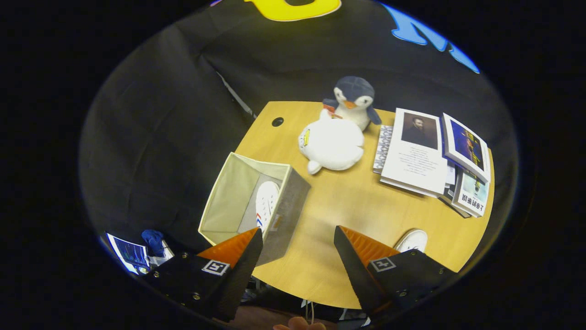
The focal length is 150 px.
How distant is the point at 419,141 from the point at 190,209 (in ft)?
4.201

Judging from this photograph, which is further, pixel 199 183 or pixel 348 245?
pixel 199 183

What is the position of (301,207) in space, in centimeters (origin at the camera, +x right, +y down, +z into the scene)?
(1.4, 11.8, 41.4)

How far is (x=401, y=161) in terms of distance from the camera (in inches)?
11.95

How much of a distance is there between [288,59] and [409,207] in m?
0.709

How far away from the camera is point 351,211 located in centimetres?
38.0

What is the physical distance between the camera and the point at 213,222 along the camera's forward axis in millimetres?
353

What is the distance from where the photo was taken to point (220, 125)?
834 millimetres

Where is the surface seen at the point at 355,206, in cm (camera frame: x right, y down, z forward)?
(16.1, 11.3, 38.2)

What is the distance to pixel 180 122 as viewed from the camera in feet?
2.055

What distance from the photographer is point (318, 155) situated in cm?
39.5

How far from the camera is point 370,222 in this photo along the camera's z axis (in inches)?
13.71

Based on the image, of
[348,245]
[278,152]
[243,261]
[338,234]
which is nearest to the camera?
[243,261]

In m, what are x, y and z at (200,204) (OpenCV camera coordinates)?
(-0.700, 0.279, 0.901)

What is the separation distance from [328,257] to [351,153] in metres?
0.331

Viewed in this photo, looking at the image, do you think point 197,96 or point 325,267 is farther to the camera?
point 197,96

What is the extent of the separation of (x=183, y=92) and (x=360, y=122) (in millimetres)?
935

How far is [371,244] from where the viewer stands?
0.325 ft

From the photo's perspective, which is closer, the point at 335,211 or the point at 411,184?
the point at 411,184

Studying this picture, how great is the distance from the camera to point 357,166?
0.428 metres

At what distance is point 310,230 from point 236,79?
900 mm

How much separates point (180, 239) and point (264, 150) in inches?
43.54

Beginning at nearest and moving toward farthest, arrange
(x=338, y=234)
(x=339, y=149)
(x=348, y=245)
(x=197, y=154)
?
(x=348, y=245) < (x=338, y=234) < (x=339, y=149) < (x=197, y=154)
